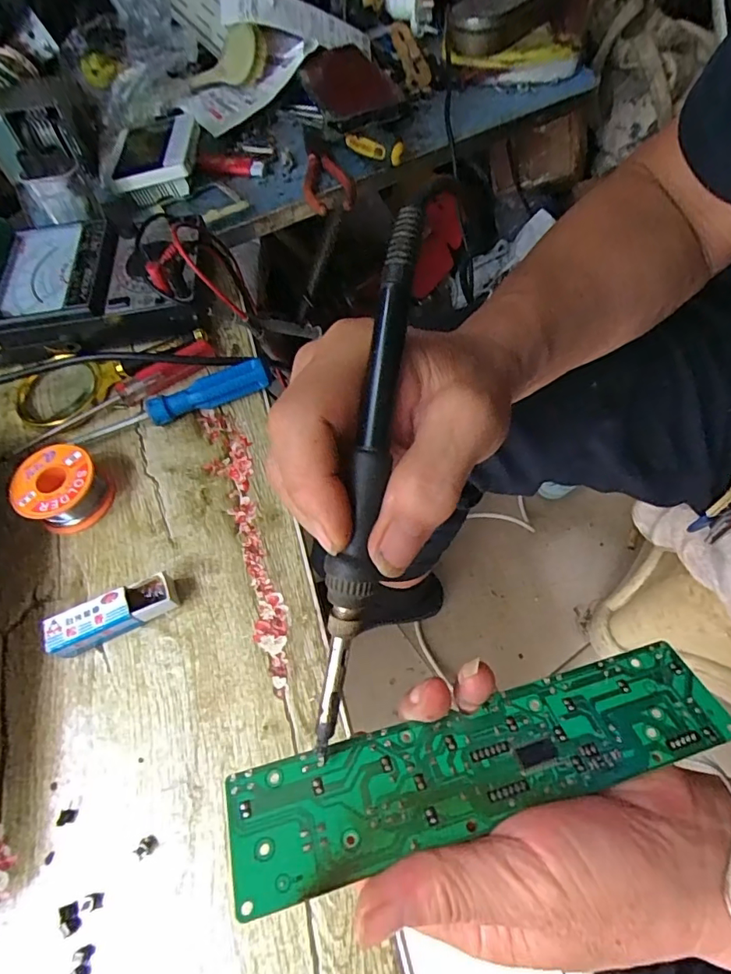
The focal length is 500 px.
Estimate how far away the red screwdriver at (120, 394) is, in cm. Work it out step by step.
Edges: (2, 458), (212, 361)
Actual span parallel to the image plane ≈ 17.5 cm
Apparent span = √((212 − 2)² + (458 − 361)²) = 231 px
Distance = focal length × actual span / apparent span = 500 × 17.5 / 231 = 37.9 cm
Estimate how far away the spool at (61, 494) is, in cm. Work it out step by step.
Edges: (8, 489), (115, 489)
Actual span parallel to the image plane ≈ 7.2 cm
Apparent span = 115 − 8 = 107 px
Distance = focal length × actual span / apparent span = 500 × 7.2 / 107 = 33.6 cm
